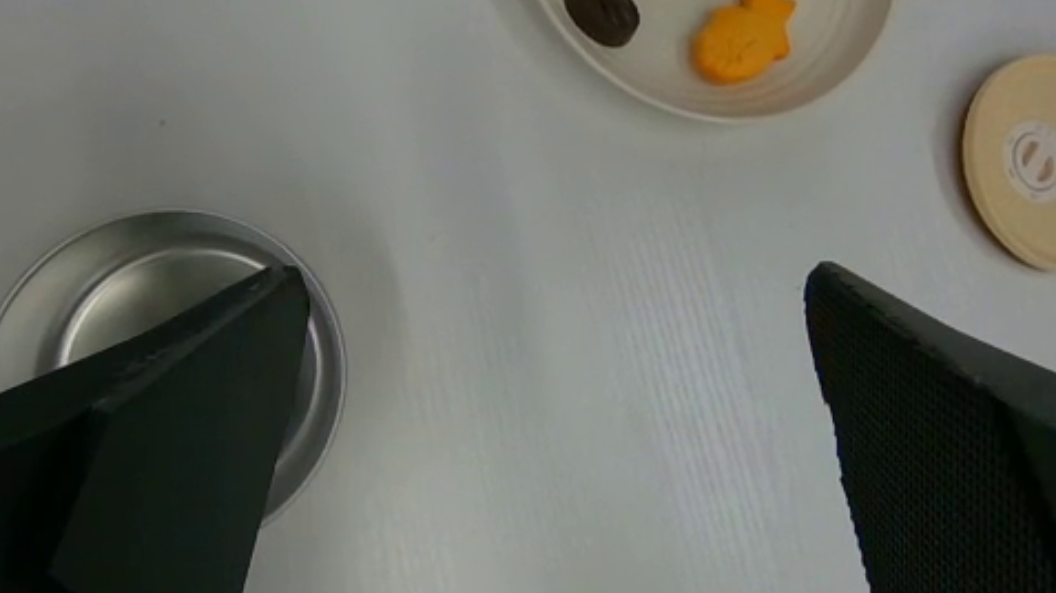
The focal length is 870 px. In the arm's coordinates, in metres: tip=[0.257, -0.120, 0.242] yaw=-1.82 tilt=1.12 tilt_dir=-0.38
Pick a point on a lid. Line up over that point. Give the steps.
Lid: pixel (1054, 140)
Spot straight below the gripper: (422, 342)
Gap right in the picture ≈ 0.324 m
Gap up in the picture ≈ 0.106 m
Picture right, in the arm's axes = (cos(yaw), sin(yaw)) = (cos(-1.82), sin(-1.82)) = (-0.247, -0.969)
Picture up, in the arm's axes = (-sin(yaw), cos(yaw)) = (0.969, -0.247)
Move = gap right × picture right + gap up × picture up = 0.324 × (-0.247, -0.969) + 0.106 × (0.969, -0.247) = (0.023, -0.340) m
Target = tip + move = (0.257, -0.120) + (0.023, -0.340) = (0.280, -0.460) m
Distance to move = √(0.023² + (-0.340)²) = 0.341 m
Lined up to begin with (within 0.02 m)? 0.341 ≥ 0.02, so no
